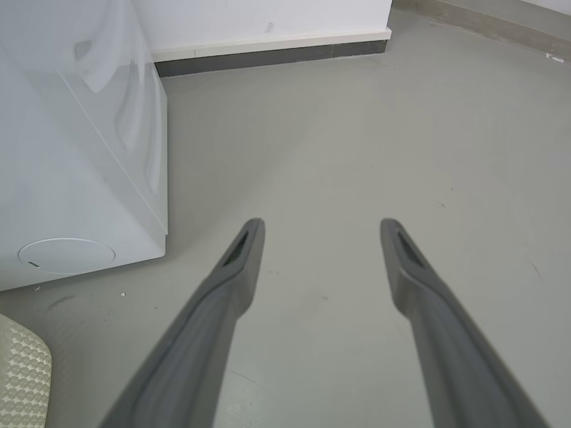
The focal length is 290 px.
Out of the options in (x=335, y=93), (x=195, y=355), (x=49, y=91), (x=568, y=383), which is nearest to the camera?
(x=195, y=355)

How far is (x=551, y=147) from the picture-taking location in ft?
2.17

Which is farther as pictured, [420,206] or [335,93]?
[335,93]

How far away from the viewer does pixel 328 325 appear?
463 millimetres

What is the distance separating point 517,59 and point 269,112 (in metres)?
0.88

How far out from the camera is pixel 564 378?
1.289ft

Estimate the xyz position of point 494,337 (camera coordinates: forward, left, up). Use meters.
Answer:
(0.431, -0.332, -0.198)

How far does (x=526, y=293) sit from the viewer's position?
1.539 feet

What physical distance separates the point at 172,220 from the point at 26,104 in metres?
0.35

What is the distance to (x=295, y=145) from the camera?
688 mm

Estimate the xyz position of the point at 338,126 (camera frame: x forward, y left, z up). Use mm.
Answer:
(723, -131, 220)

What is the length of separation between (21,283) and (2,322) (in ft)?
0.46

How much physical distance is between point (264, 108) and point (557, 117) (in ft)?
2.67

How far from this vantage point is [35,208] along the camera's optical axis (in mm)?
355

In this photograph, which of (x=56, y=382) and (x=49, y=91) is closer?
(x=49, y=91)

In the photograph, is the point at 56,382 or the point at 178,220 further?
the point at 178,220

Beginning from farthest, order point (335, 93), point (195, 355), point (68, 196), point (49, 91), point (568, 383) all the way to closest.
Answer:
point (335, 93) > point (568, 383) > point (68, 196) > point (49, 91) > point (195, 355)

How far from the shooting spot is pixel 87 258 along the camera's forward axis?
1.515 feet

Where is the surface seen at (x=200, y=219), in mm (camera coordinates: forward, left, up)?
(587, 162, -9)

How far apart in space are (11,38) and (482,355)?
0.34 metres

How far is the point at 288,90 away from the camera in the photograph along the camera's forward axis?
81.1cm

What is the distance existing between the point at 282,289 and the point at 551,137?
0.79 metres

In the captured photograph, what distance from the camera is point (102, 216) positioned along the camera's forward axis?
1.287 feet
